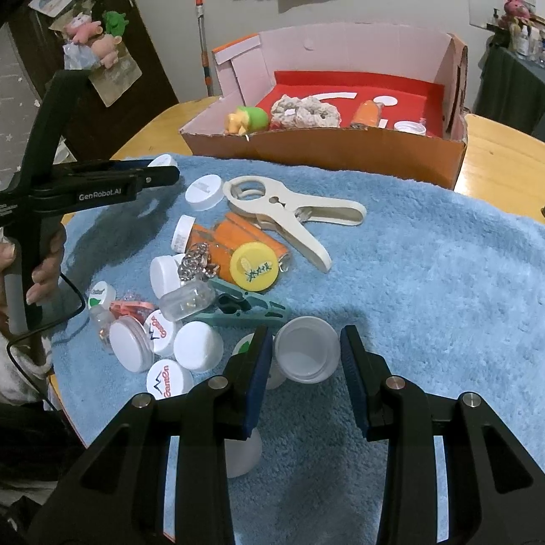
Which of the teal clothespin or the cream clip would a wiper moving downward from the image's top border reach sooner?
Answer:
The cream clip.
Pulled directly away from the camera, would the white cap located at (307,354) lead the way ahead of the cream clip?
Answer:
No.
